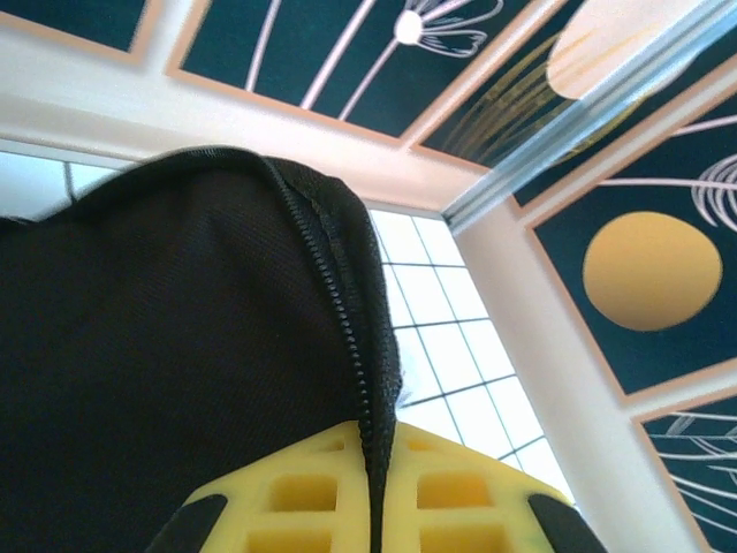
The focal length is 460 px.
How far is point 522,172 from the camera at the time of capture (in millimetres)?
794

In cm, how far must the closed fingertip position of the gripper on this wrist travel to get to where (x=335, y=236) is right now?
4.4

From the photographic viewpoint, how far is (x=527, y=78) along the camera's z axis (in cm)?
61.8

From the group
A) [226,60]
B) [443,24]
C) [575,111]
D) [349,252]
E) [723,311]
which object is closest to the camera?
[349,252]

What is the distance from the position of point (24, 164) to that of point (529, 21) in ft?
1.787

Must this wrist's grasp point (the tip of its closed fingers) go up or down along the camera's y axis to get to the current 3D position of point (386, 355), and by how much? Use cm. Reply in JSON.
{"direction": "up", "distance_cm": 2.0}

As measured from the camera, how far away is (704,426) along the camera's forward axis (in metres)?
0.625

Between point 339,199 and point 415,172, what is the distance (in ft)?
2.128

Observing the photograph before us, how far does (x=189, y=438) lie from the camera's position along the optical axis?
12.7cm

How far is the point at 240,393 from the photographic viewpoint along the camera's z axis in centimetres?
12.5

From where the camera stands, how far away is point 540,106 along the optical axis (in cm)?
68.9

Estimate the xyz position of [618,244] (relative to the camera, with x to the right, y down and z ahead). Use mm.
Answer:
(393, -53, 704)

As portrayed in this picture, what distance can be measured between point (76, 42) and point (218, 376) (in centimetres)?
38.0

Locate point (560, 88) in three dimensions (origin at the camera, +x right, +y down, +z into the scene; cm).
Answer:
(28.4, -27.9, 66.1)

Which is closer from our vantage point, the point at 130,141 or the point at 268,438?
the point at 268,438

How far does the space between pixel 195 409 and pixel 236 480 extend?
6.5 cm

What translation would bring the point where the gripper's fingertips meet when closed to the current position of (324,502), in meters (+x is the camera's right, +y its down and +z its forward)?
(-0.008, 0.001, -0.022)

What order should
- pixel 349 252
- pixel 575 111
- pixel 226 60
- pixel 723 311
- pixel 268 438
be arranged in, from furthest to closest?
pixel 575 111 → pixel 723 311 → pixel 226 60 → pixel 268 438 → pixel 349 252

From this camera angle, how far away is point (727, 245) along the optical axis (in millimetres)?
613

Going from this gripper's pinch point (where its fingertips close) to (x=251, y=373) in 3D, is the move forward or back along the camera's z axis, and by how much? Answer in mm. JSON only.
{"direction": "forward", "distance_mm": 32}

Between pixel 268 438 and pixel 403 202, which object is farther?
pixel 403 202

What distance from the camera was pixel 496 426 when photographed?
2.096 ft

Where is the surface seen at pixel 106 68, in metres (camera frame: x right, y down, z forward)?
(-0.228, -0.185, 0.396)

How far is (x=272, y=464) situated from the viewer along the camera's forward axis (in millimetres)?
72

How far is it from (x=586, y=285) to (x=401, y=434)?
742mm

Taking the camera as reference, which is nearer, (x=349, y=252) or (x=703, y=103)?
(x=349, y=252)

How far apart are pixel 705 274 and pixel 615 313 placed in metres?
0.129
